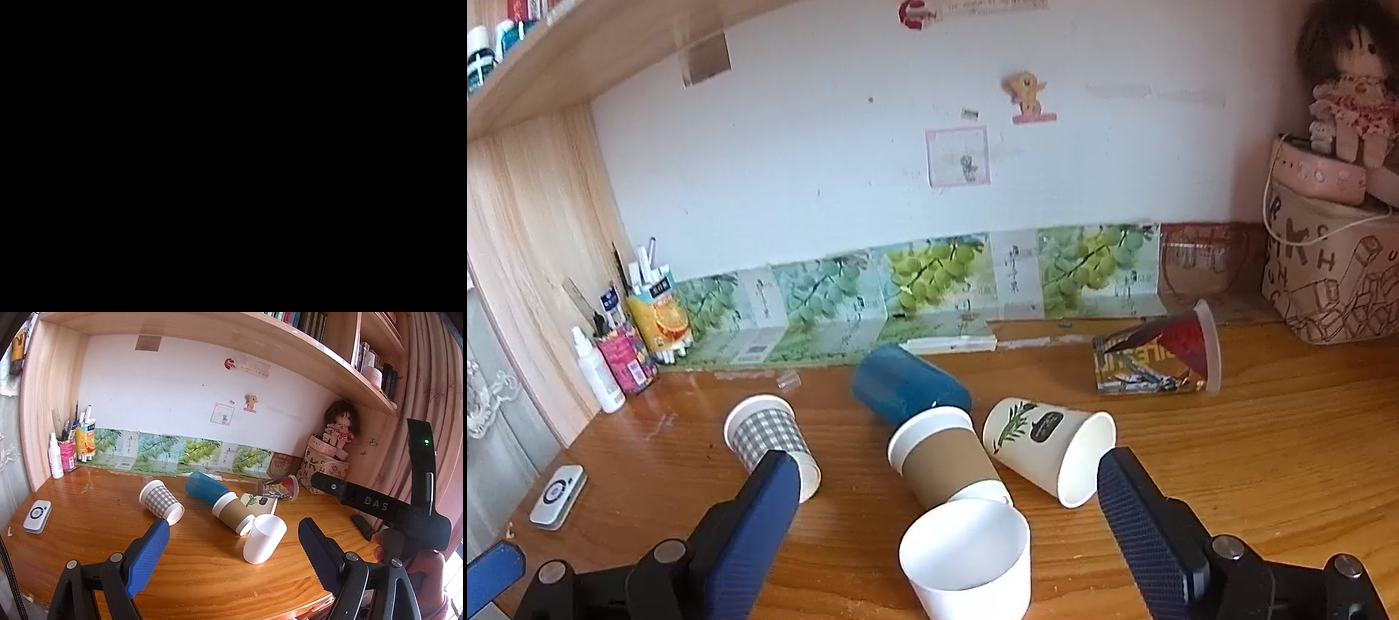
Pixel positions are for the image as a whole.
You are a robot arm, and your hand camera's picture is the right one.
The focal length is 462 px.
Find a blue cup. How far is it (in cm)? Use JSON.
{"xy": [911, 380], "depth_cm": 40.2}
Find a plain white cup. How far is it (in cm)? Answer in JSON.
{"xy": [967, 568], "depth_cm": 20.2}
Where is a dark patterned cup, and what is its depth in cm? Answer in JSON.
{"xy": [1157, 360], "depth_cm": 37.1}
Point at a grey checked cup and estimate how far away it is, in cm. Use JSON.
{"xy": [769, 436], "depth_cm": 35.3}
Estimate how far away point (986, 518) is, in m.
0.227
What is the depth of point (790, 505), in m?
0.105
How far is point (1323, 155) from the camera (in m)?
0.352
